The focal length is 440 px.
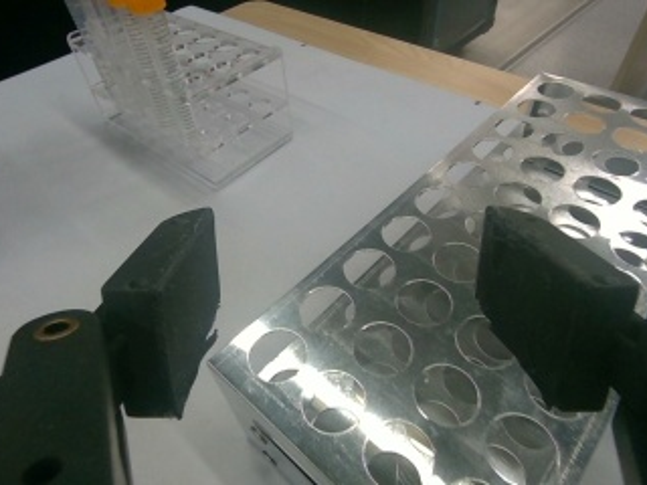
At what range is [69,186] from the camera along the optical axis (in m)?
0.322

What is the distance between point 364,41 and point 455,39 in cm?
143.8

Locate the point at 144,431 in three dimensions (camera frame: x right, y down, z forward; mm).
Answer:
(-82, 87, 199)

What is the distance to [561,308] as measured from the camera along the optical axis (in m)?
0.074

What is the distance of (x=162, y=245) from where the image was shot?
84mm

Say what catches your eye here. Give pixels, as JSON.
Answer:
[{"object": "metal rack", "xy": [516, 203]}]

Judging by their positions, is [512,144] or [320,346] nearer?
[320,346]

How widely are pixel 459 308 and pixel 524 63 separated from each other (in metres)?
2.043

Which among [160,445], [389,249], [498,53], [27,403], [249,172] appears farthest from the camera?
[498,53]

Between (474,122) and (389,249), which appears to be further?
(474,122)

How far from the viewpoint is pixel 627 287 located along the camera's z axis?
6.8cm

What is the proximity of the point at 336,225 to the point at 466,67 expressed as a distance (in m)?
0.279

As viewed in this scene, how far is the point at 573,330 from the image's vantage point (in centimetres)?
7.1

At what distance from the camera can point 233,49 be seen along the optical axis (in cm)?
30.3

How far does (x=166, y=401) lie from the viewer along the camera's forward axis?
0.244ft

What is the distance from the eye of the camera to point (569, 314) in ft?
0.236

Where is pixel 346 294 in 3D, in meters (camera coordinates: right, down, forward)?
(0.008, 0.018, 0.157)
